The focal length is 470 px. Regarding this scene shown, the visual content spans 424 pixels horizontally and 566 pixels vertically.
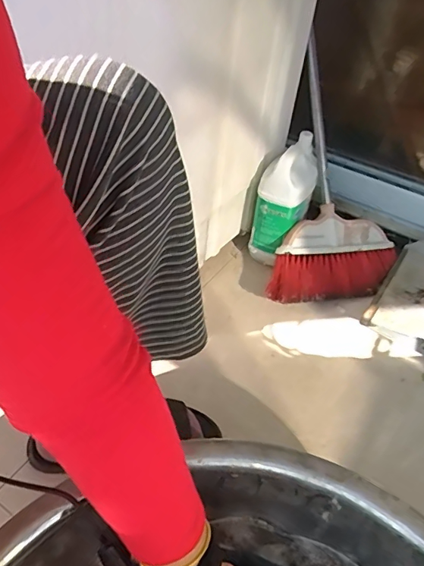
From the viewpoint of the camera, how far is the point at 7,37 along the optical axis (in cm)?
19.4

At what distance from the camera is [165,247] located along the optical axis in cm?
44.9

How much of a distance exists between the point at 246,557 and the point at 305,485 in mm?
118

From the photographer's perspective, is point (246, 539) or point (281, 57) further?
point (281, 57)

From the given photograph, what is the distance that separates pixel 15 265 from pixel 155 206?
0.605 ft

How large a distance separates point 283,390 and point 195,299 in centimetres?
34.8

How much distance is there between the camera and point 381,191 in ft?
3.564

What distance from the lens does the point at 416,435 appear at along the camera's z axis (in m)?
0.788

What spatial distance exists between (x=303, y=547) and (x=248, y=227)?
0.634 meters

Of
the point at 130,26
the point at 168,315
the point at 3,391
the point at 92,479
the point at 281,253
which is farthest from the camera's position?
the point at 281,253

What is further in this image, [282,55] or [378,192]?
[378,192]

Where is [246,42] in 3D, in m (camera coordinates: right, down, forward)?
(0.049, -0.346, 0.692)

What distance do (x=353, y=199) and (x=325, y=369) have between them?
48.3cm

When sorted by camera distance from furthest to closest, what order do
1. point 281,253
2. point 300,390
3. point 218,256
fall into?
point 218,256
point 281,253
point 300,390

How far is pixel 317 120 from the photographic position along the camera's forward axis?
2.997ft

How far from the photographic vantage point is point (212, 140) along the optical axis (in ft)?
2.437

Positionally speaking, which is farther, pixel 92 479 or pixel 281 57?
pixel 281 57

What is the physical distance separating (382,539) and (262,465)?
14.3 centimetres

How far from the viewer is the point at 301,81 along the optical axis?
899mm

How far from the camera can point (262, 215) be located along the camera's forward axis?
36.66 inches

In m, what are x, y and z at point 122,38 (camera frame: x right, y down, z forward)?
(-0.133, -0.363, 0.709)

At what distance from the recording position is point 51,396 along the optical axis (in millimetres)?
266

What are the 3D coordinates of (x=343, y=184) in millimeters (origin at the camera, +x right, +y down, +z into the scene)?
(310, -231, 1128)
